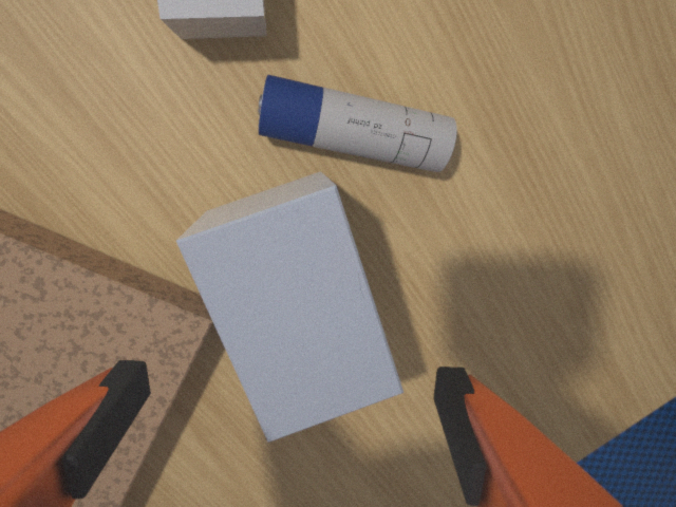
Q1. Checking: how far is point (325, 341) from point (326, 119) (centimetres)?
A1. 7 cm

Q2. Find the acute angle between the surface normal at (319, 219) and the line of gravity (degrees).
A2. 0 degrees

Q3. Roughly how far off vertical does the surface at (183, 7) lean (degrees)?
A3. 90 degrees

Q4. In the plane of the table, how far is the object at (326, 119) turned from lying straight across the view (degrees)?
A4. 12 degrees

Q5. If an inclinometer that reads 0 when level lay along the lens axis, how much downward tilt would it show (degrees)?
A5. 73 degrees

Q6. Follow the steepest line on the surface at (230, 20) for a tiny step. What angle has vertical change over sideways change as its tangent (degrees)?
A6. 88 degrees

